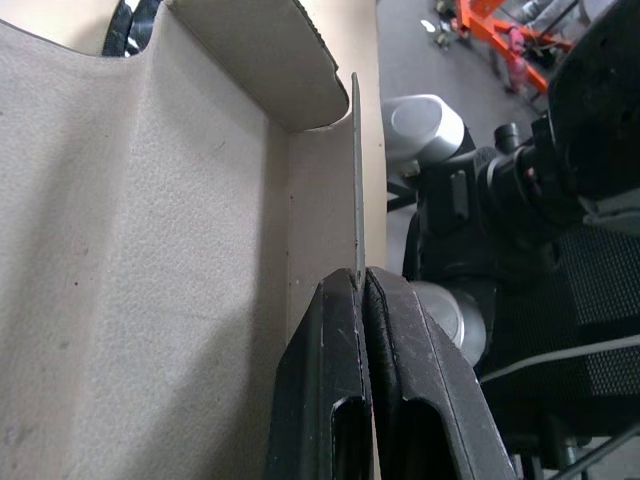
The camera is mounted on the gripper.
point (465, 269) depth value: 33 cm
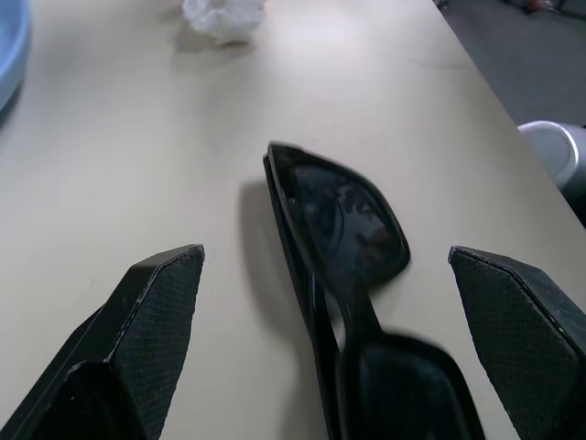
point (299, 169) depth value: 14 cm
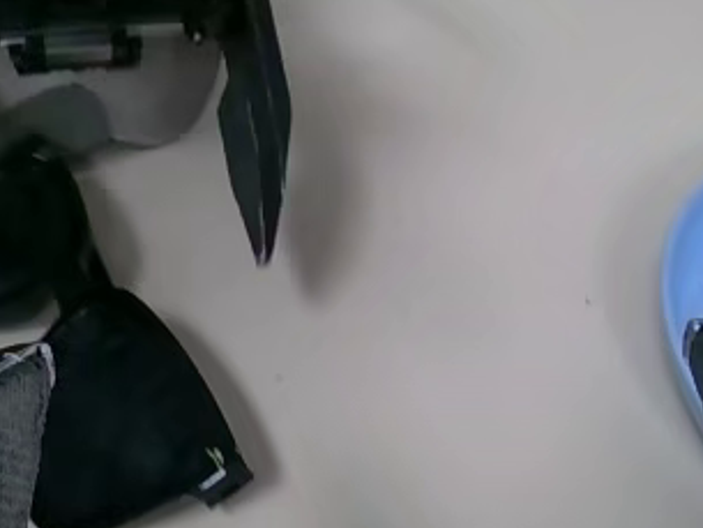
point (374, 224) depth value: 30 cm
